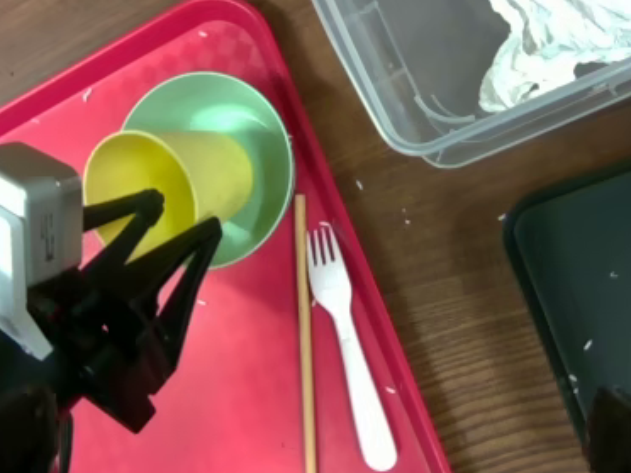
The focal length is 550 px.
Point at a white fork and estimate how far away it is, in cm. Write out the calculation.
Pixel: (331, 287)
Edge pixels: (314, 231), (385, 470)
Apparent span = sqrt((385 - 314)^2 + (470 - 231)^2) = 249 px
Physical span: about 15.9 cm
Distance from the camera = focal length * physical span / apparent span = 550 * 15.9 / 249 = 35.1 cm
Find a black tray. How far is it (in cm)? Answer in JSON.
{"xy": [609, 234], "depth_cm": 32.0}
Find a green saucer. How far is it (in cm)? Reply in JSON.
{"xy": [202, 100], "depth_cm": 34.2}
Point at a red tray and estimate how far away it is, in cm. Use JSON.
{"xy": [211, 461], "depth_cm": 38.4}
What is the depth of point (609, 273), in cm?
32.1
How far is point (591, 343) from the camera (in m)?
0.324
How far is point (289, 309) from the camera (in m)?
0.368
